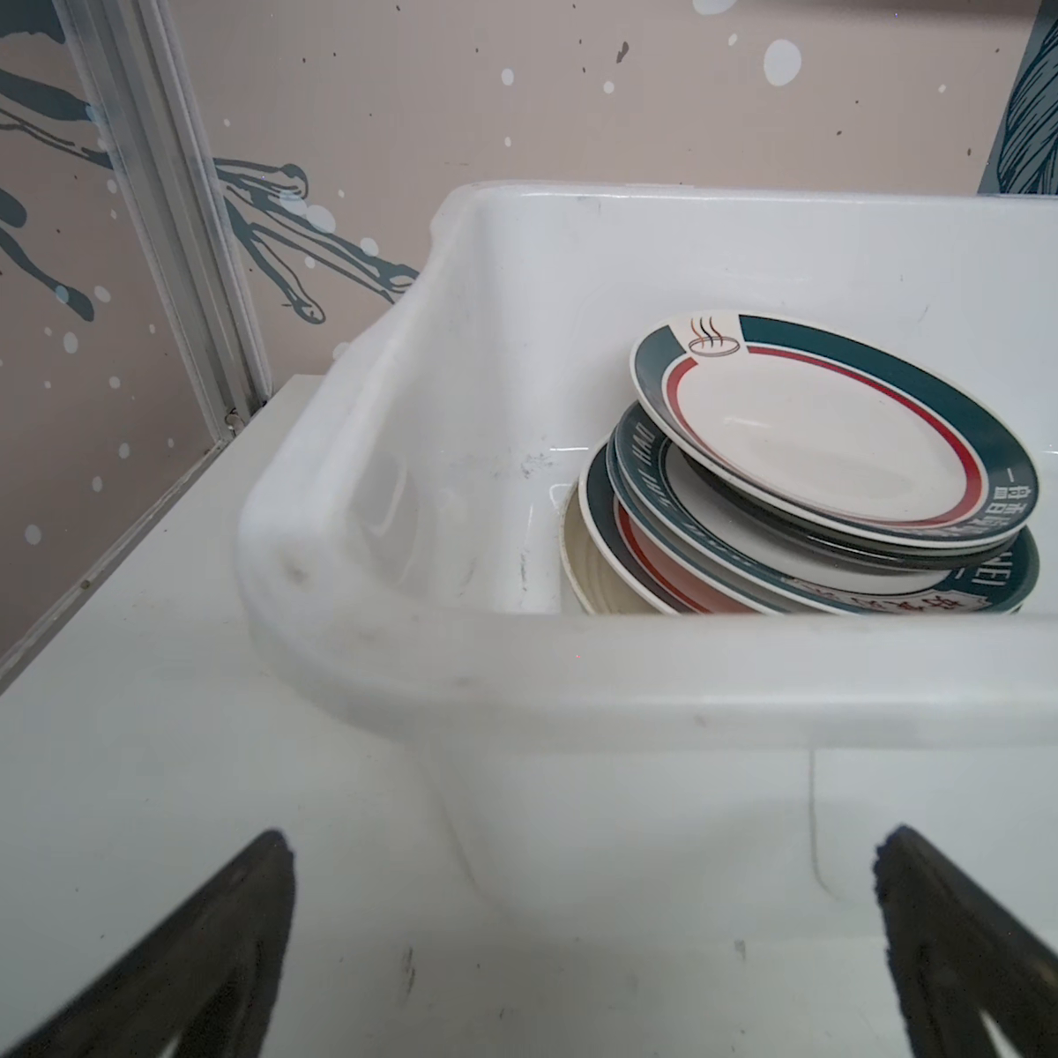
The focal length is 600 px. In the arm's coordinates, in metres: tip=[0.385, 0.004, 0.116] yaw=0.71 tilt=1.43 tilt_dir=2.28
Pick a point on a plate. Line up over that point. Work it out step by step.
Plate: at (819, 424)
Where the gripper would land: below the image
Error right in the image ≈ 0.121 m
Error up in the image ≈ 0.218 m
Image right, in the arm's axes = (cos(yaw), sin(yaw)) = (cos(0.71), sin(0.71)) = (0.758, 0.652)
Image up, in the arm's axes = (-sin(yaw), cos(yaw)) = (-0.652, 0.758)
Move = error right · image right + error up · image up = 0.121 · (0.758, 0.652) + 0.218 · (-0.652, 0.758) = (-0.050, 0.244) m
Goal = tip + move = (0.385, 0.004) + (-0.050, 0.244) = (0.335, 0.248) m
Distance to move = √((-0.050)² + 0.244²) = 0.249 m
Lined up before the move (within 0.02 m)? 0.249 ≥ 0.02, so no
